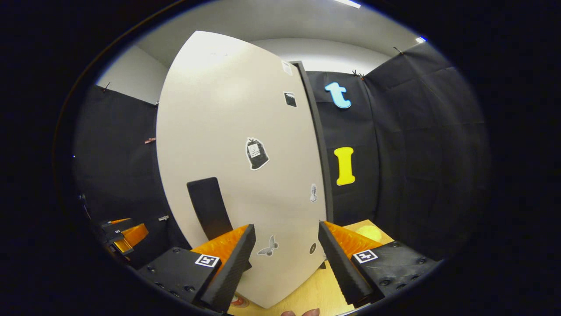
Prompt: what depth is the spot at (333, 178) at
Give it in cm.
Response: Estimated at 95.1 cm.

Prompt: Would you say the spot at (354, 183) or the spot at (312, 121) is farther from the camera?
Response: Probably the spot at (354, 183).

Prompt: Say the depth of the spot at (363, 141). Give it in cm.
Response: Around 92.9 cm.

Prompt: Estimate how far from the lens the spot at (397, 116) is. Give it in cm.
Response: It's roughly 66.8 cm from the lens.

